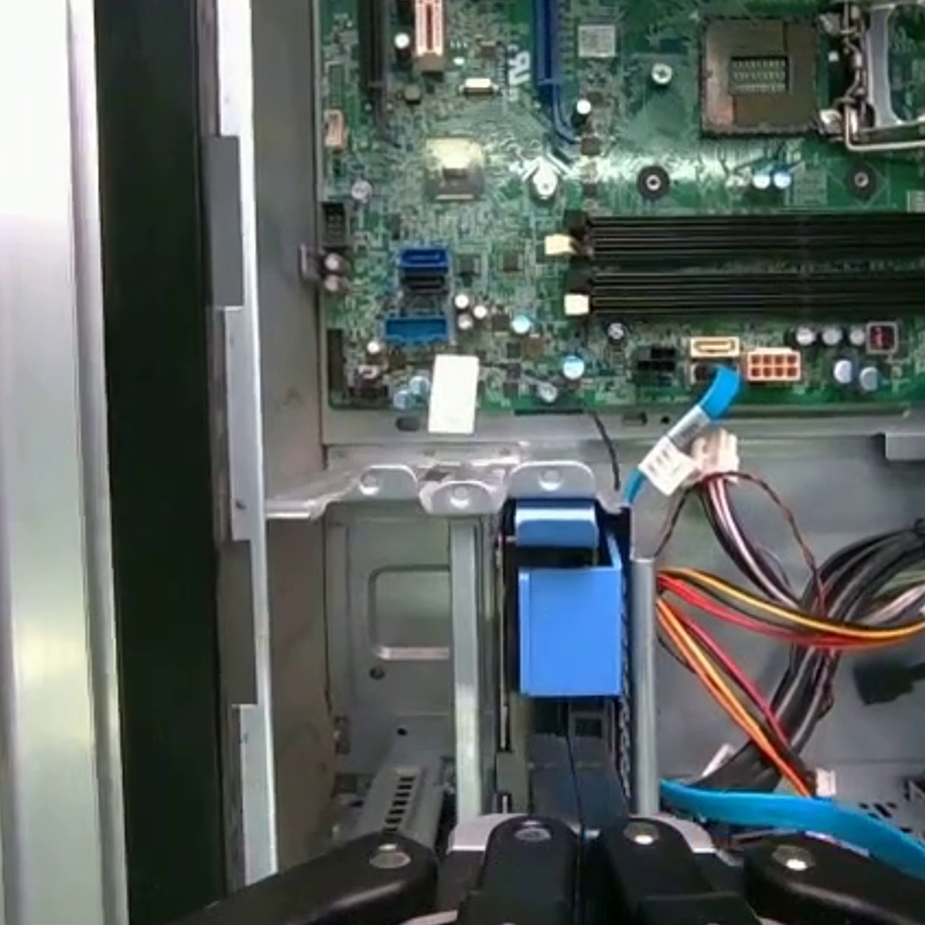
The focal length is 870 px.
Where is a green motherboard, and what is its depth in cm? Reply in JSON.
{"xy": [593, 193], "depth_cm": 30.8}
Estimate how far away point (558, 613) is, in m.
0.175
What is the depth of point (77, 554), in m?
0.336
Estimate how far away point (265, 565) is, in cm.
16.7
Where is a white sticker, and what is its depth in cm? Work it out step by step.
Location: (453, 372)
Opposite edges: (450, 434), (456, 355)
Size in the image = √((456 − 450)² + (434 − 355)²) = 79 px
Physical size ≈ 2.4 cm
Depth = focal length × physical size ÷ size in the image = 870 × 2.4 ÷ 79 = 26.4 cm
